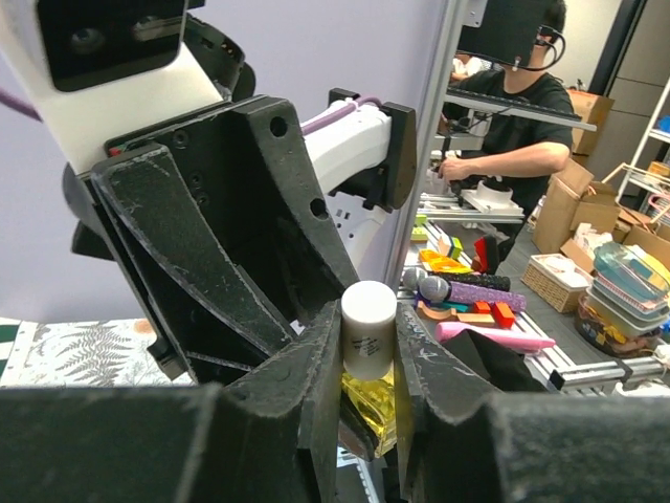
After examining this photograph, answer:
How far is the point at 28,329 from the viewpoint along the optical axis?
0.726 metres

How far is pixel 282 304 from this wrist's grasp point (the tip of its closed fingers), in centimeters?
5.8

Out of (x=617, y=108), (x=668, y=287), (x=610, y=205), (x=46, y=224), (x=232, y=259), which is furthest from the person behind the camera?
(x=617, y=108)

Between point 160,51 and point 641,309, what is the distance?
8.146 feet

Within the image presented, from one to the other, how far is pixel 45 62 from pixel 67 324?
0.728m

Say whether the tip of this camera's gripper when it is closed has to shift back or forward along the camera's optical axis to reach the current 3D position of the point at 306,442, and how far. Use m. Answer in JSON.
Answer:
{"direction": "back", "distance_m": 0.093}

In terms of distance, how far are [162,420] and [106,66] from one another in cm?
14.3

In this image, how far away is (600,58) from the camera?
158.74 inches

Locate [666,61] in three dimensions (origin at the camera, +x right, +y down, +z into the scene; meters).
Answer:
(3.116, -1.790, 3.955)

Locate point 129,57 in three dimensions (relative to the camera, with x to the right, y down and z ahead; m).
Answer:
(-0.064, -0.061, 0.148)

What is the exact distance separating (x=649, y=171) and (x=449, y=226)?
351.4 centimetres

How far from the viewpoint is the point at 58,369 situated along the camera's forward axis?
0.665m

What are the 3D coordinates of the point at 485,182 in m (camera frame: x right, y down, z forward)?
(0.494, -0.224, 1.440)

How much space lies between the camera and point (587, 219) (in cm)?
287.9

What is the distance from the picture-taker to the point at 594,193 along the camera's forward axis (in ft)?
9.209

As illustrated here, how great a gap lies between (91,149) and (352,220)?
14.67 inches

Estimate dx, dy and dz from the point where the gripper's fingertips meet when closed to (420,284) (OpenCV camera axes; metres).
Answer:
(0.165, 0.047, 0.761)

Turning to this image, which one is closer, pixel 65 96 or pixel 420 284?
pixel 65 96

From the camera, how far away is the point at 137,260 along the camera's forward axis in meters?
0.152

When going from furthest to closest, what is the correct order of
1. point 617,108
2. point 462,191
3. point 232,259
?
point 617,108, point 462,191, point 232,259

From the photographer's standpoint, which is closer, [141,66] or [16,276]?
[141,66]

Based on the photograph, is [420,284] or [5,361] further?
[420,284]

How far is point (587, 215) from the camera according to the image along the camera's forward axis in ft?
9.395

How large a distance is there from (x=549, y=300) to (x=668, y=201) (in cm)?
170.3

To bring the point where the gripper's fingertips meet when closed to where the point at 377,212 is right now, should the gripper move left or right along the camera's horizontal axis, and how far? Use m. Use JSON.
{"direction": "right", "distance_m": 0.039}

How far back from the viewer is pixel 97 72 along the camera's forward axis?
145 mm

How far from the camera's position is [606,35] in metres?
3.940
